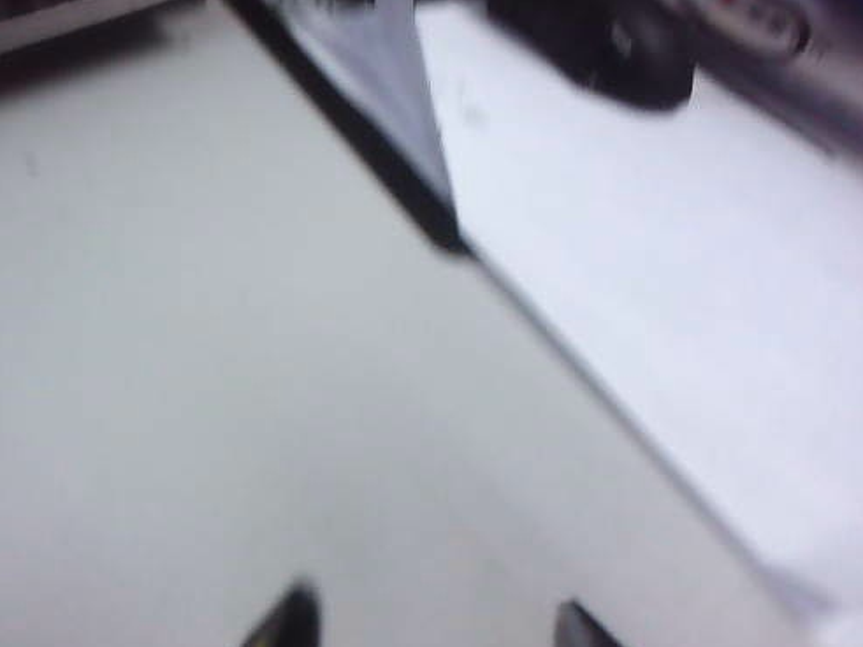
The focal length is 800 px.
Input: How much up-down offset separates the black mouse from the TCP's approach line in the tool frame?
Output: 0.002 meters up
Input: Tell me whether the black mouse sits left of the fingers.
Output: no
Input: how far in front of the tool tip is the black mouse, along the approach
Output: about 0.309 meters
